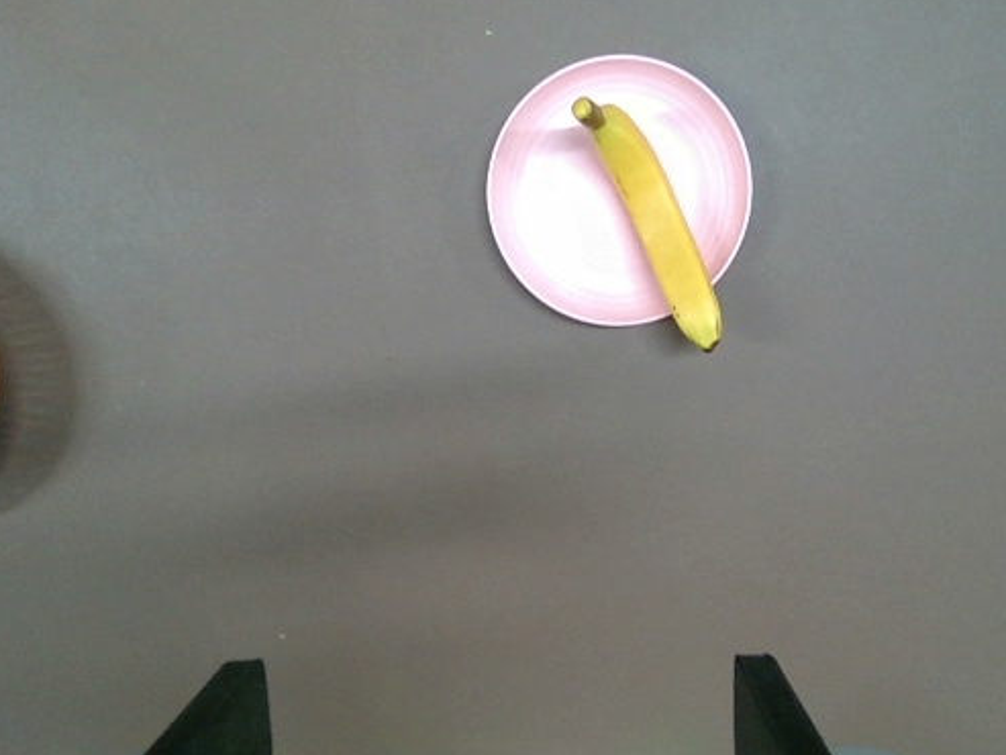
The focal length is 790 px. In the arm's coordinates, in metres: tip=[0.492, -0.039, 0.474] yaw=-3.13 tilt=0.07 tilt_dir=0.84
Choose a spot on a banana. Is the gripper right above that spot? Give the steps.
Banana: pixel (651, 227)
Spot straight below the gripper: (564, 356)
Error right in the image ~ 0.064 m
Error up in the image ~ 0.098 m
Image right, in the arm's axes = (cos(yaw), sin(yaw)) = (cos(-3.13), sin(-3.13)) = (-1.000, -0.012)
Image up, in the arm's axes = (-sin(yaw), cos(yaw)) = (0.012, -1.000)
Move = error right * image right + error up * image up = 0.064 * (-1.000, -0.012) + 0.098 * (0.012, -1.000) = (-0.063, -0.099) m
New position = tip + move = (0.492, -0.039) + (-0.063, -0.099) = (0.429, -0.138) m
Length of the move = sqrt((-0.063)**2 + (-0.099)**2) = 0.117 m
Lined up (within 0.02 m)? 0.117 >= 0.02, so no
